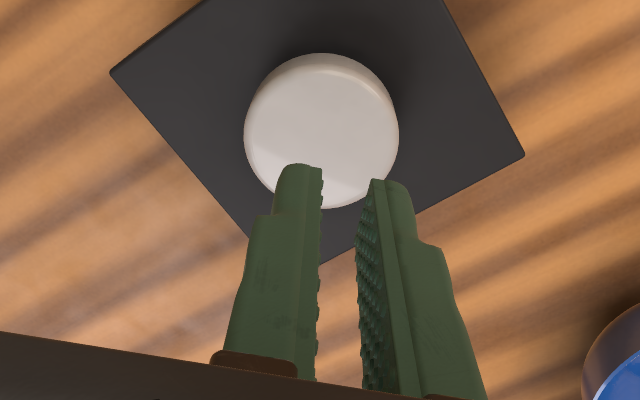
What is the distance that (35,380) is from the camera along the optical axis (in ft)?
0.190

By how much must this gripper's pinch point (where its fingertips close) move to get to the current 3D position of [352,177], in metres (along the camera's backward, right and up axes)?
(-0.068, 0.008, 0.010)

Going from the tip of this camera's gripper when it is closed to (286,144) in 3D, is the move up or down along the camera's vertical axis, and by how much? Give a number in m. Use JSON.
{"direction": "up", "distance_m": 0.022}

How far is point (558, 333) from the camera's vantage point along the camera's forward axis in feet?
1.224

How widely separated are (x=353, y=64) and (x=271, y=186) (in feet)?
0.187

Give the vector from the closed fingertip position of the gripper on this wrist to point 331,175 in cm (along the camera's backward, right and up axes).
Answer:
(-6.8, -0.1, 1.1)

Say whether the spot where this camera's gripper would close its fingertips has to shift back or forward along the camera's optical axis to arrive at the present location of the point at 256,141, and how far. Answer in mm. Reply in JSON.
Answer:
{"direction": "forward", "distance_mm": 62}

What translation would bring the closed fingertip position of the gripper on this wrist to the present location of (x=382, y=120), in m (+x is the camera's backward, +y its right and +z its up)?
(-0.056, 0.018, 0.031)

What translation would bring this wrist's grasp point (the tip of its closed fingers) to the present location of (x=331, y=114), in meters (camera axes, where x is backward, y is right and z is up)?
(-0.056, -0.001, 0.033)

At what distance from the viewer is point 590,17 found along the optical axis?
0.275 meters

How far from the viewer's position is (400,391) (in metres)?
0.085

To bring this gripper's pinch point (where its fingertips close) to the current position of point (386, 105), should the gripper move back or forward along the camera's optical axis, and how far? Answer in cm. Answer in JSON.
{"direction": "forward", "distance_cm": 5.5}

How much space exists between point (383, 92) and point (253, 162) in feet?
0.185

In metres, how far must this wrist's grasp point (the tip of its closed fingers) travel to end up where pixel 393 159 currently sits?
0.071

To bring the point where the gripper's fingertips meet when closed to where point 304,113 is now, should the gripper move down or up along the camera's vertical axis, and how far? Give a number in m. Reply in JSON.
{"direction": "up", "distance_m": 0.033}

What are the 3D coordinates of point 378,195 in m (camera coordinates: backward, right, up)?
(-0.139, 0.014, 0.001)

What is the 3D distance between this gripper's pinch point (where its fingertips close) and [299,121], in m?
0.066

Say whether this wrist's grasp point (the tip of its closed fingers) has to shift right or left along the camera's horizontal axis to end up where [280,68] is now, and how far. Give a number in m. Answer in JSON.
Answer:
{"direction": "left", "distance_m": 0.020}

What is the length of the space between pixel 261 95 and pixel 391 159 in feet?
0.181

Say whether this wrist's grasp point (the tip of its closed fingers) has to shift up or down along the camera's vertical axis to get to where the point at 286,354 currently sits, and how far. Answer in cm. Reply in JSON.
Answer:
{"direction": "down", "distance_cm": 2.2}
